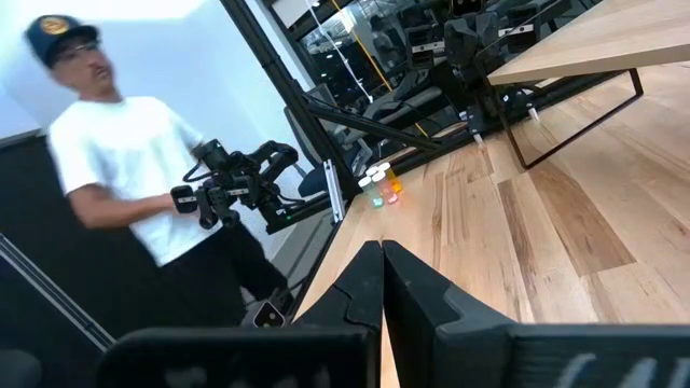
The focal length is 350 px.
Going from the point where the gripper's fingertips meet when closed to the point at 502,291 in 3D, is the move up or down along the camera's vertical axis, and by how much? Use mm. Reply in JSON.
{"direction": "down", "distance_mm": 75}

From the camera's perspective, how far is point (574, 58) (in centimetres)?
32.2

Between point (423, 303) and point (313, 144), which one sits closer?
point (423, 303)

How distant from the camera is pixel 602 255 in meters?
0.304

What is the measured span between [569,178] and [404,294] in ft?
1.427

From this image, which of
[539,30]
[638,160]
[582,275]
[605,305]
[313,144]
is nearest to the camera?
[605,305]

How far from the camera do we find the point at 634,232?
30.6 centimetres

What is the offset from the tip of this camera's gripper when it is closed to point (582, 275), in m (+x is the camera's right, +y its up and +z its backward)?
(0.187, -0.052, -0.189)

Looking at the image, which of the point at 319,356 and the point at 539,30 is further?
the point at 539,30

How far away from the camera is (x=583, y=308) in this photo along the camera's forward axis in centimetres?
27.2

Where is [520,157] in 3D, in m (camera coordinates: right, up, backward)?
(0.245, 0.053, -0.509)

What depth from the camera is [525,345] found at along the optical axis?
3.5 cm

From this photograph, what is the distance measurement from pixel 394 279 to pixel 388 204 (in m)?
0.589

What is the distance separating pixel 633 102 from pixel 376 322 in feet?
1.957

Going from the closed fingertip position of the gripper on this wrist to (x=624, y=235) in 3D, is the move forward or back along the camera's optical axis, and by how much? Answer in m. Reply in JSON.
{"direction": "forward", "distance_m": 0.200}

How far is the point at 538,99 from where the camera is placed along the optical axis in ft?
2.187

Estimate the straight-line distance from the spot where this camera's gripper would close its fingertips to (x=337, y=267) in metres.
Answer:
0.463

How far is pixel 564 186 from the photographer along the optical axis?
416mm

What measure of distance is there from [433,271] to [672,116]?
19.89 inches

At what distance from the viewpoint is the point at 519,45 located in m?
0.488

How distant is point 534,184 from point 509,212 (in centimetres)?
6.0

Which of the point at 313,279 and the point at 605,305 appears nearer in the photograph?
the point at 605,305

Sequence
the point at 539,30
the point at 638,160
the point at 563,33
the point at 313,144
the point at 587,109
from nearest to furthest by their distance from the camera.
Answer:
the point at 638,160 → the point at 563,33 → the point at 539,30 → the point at 587,109 → the point at 313,144

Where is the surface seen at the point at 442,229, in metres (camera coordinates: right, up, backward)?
(0.126, -0.049, -0.487)

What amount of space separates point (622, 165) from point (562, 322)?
0.227 m

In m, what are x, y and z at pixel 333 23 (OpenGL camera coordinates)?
(-0.185, 1.693, -3.453)

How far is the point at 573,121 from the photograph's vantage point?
54.1cm
